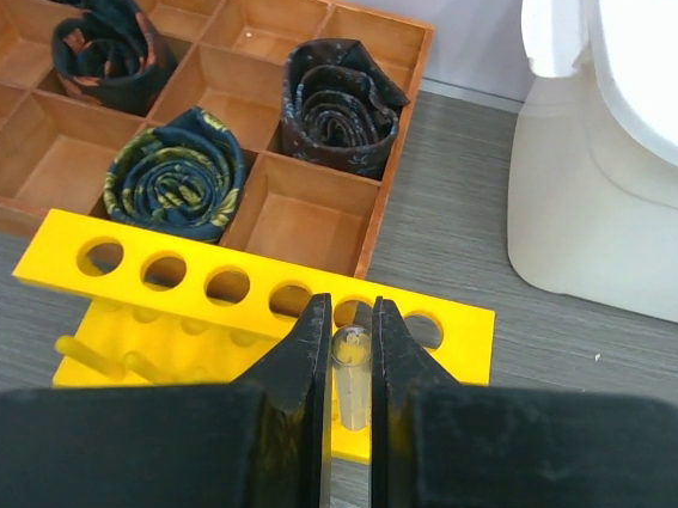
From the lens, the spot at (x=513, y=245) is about 33.4 cm away.
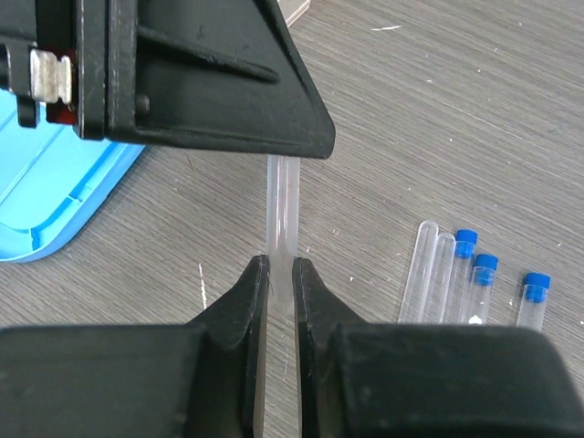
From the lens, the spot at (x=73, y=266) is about 24.3 cm away.
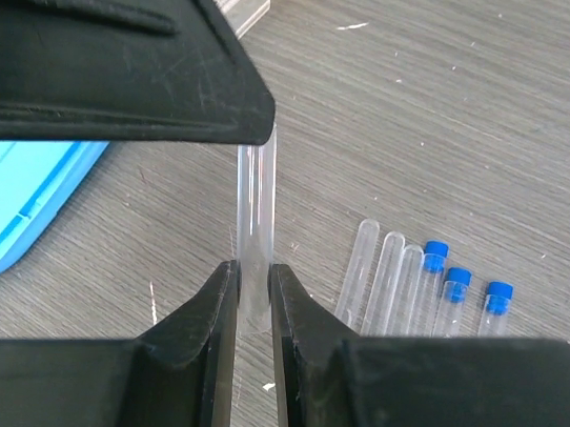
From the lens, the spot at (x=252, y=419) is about 22.9 cm away.
